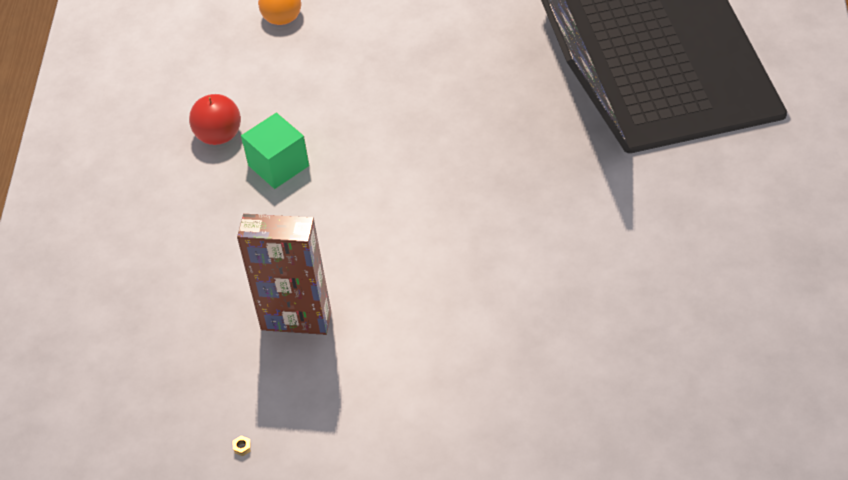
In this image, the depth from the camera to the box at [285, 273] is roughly 1.83 metres.
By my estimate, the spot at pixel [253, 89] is 2.20 metres from the camera.
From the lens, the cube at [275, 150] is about 2.04 metres away.
